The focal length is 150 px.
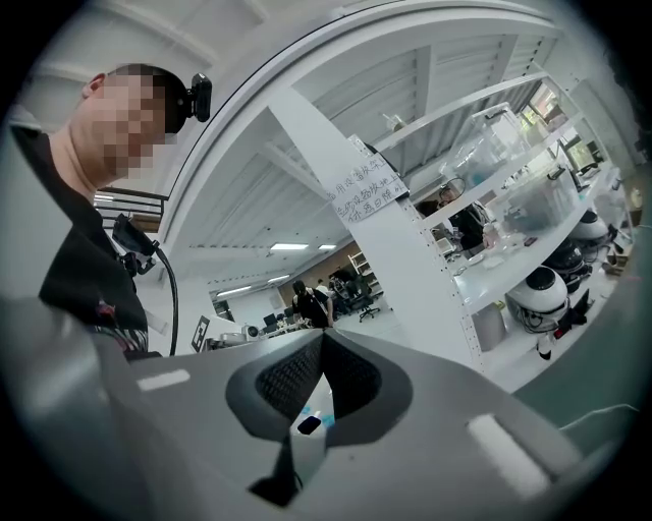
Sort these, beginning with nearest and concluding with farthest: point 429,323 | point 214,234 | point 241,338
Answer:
point 241,338 → point 429,323 → point 214,234

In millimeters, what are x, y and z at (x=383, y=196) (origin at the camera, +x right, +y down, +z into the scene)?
(225, -240, 565)

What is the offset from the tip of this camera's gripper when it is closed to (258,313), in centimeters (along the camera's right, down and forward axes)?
(-210.0, 169.6, 425.7)

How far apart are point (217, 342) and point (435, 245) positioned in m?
0.760

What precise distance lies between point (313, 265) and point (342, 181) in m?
4.470

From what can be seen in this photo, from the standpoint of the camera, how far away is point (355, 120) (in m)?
1.543

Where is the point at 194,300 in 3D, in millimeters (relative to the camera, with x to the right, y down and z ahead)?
(-2863, 939, 2658)

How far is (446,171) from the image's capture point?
38.19 inches

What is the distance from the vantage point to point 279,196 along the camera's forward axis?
90.38 inches

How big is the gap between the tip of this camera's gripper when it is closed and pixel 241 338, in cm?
18.6

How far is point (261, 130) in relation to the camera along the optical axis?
3.226 ft

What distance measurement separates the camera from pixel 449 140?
84.0 centimetres

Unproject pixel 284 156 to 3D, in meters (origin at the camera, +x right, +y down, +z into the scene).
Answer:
(-0.478, -1.160, 1.544)

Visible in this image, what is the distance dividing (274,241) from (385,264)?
11.204 ft

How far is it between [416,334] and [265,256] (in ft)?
11.353

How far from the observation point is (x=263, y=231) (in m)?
2.977

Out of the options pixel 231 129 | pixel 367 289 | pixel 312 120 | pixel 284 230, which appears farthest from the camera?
pixel 367 289

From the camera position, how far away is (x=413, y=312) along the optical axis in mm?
533

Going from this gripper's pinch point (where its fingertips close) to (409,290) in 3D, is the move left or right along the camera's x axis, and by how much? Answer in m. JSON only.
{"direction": "right", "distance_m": 0.322}

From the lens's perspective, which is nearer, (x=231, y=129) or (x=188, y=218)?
(x=231, y=129)

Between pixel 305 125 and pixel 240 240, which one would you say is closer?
pixel 305 125

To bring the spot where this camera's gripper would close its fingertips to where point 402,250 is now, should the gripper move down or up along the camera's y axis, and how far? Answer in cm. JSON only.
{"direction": "up", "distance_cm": 7.8}

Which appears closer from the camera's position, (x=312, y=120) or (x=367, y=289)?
(x=312, y=120)

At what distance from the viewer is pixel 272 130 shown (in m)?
1.036

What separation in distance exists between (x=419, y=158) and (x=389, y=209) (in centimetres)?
82.3

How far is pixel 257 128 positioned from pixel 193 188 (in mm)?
922

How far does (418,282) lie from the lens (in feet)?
1.730
